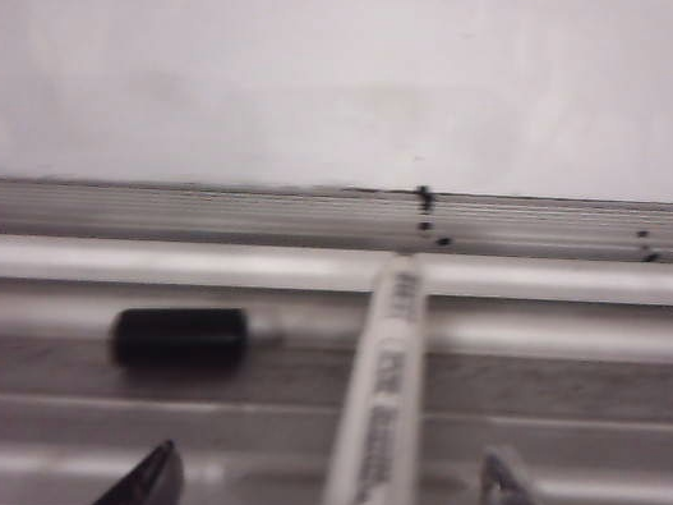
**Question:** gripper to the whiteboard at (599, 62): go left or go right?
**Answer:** The whiteboard at (599, 62)? right.

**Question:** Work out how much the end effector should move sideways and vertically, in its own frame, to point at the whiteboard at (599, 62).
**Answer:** You'd move 6 centimeters right and 4 centimeters up.

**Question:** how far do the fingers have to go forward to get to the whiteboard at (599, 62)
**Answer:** 9 centimeters or so.

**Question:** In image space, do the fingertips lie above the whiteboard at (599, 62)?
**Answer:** No.

